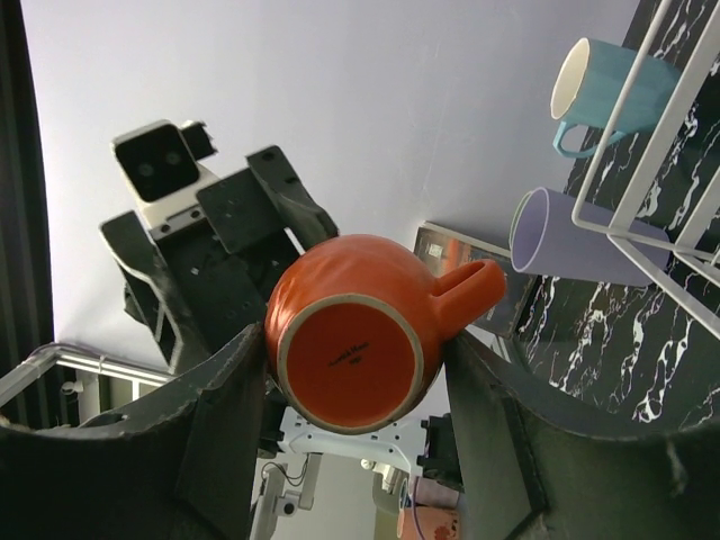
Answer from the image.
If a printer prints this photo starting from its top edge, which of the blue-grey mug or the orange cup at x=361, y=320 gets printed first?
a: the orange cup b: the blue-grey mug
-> b: the blue-grey mug
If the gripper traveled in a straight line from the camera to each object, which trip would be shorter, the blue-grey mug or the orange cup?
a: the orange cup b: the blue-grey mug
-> a: the orange cup
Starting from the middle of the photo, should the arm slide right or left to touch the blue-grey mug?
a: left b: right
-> b: right
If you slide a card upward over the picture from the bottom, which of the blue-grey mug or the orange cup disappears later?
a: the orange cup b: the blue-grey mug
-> b: the blue-grey mug
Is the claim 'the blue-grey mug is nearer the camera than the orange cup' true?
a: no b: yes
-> a: no
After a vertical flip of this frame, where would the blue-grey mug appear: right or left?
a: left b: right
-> b: right
